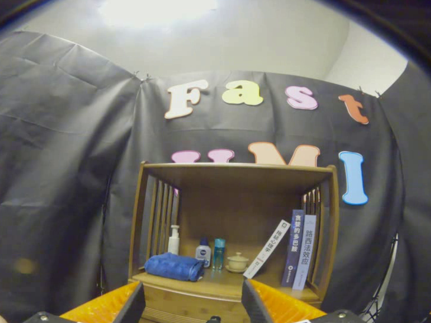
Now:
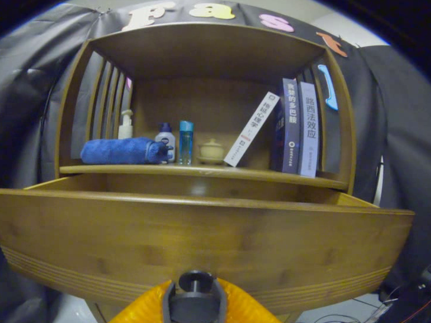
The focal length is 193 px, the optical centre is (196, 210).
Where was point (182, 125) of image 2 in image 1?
[217, 242]
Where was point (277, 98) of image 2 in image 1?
[288, 226]
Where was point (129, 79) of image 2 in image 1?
[175, 190]
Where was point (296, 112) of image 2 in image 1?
[298, 243]
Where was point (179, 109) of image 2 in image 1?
[215, 218]
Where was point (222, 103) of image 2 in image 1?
[249, 216]
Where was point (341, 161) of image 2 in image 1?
[320, 282]
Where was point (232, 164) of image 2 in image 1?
[249, 277]
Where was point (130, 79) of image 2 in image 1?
[177, 189]
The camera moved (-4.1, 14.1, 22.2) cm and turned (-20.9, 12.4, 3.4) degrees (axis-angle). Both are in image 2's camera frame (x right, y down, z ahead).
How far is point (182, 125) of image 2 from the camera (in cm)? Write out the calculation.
In image 1: (217, 242)
Lens distortion: too large to triangulate
Depth ≈ 48.7 cm
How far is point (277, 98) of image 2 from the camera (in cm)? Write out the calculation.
In image 1: (288, 226)
Lens distortion: too large to triangulate
Depth ≈ 36.8 cm
